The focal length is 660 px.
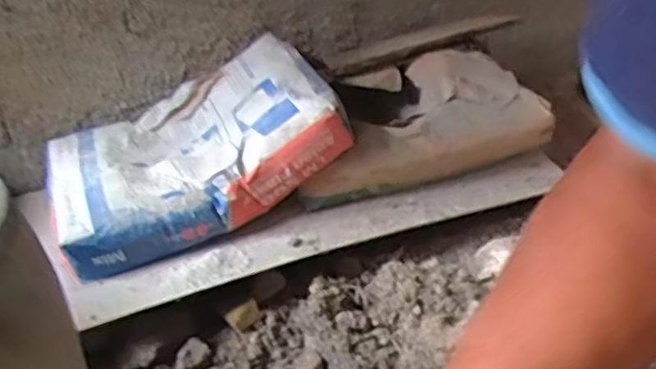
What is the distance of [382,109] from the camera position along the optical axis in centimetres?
141.4

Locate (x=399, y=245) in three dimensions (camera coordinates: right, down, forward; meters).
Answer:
(0.136, 0.116, 1.245)

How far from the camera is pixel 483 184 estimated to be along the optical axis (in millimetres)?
1312

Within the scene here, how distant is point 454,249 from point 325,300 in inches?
11.55

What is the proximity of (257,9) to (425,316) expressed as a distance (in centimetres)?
71.7

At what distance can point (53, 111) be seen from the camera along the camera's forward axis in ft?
4.35

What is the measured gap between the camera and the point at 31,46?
125.6cm

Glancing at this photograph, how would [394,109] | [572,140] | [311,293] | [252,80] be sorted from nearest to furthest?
[311,293] → [252,80] → [394,109] → [572,140]

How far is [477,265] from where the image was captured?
1.22m

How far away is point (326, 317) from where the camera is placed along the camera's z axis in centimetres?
111.4

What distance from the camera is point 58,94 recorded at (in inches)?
51.63

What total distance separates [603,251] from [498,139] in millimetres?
1015

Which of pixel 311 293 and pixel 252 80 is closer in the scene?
pixel 311 293

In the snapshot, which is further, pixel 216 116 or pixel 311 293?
pixel 216 116

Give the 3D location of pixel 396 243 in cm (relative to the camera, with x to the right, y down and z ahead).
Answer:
(12.9, 11.2, 124.1)

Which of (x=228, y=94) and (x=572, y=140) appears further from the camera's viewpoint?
(x=572, y=140)

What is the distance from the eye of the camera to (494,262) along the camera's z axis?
1.22 m

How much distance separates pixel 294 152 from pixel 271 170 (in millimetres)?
54

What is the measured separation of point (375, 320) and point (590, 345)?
0.83 meters

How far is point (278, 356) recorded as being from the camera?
1.14 m

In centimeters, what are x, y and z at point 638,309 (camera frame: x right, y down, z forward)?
(14.7, 5.9, 31.2)

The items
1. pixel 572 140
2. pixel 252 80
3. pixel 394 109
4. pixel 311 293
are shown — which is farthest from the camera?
pixel 572 140

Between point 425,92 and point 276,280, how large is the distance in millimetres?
485
